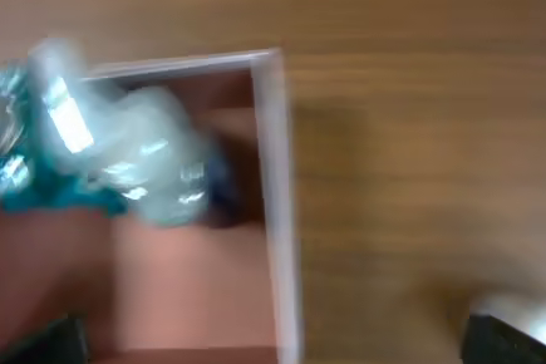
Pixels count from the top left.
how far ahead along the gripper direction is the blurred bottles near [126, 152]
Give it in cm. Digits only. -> 10.5
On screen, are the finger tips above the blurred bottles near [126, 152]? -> no
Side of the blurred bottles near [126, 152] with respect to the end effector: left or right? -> left
